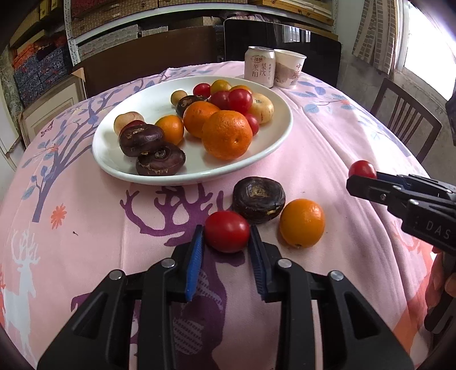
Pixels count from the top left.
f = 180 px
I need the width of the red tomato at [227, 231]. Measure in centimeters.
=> 3.1 cm
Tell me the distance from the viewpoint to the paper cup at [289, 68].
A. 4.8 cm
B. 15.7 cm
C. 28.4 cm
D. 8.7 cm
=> C
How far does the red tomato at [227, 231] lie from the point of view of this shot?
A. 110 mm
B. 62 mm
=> A
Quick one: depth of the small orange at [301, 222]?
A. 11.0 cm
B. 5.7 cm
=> A
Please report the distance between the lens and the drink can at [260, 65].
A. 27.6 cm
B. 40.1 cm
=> A
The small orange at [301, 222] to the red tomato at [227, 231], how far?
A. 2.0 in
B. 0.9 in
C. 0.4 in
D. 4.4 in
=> A
